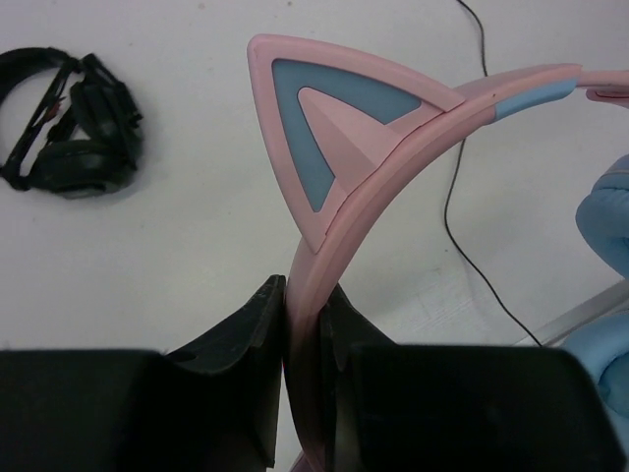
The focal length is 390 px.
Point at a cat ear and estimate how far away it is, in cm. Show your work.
Pixel: (337, 107)
Endpoints: (252, 41), (378, 164)
Size in the image = sqrt((378 - 252)**2 + (164 - 41)**2) = 176 px
Actual size ~ 3.9 cm
Distance from the camera = focal length * actual size / size in the image = 390 * 3.9 / 176 = 8.6 cm
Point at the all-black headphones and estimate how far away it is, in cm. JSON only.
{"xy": [99, 164], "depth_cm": 38.2}
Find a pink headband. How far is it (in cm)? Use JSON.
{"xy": [371, 156], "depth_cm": 9.1}
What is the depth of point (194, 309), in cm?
43.2
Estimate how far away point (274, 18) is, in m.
0.471
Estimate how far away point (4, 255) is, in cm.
43.1
